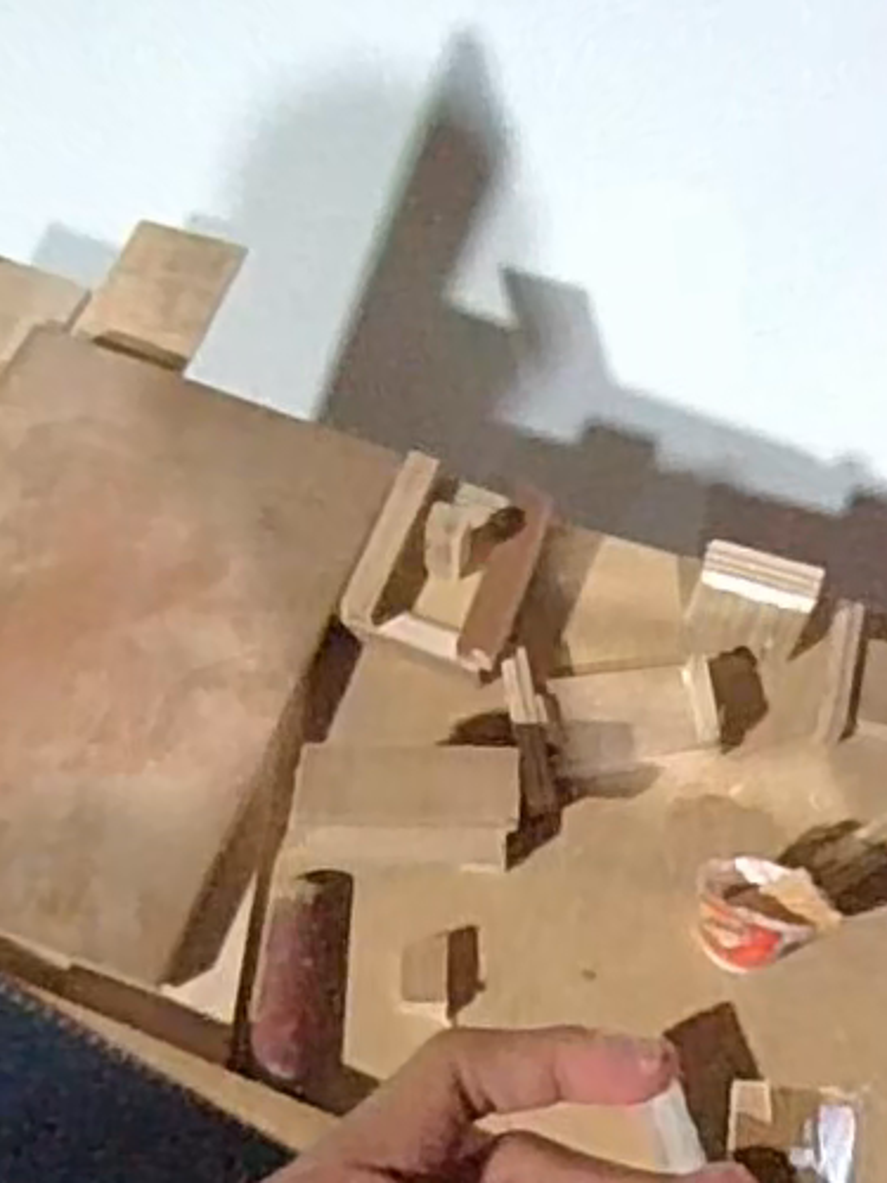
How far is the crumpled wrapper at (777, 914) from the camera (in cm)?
67.8
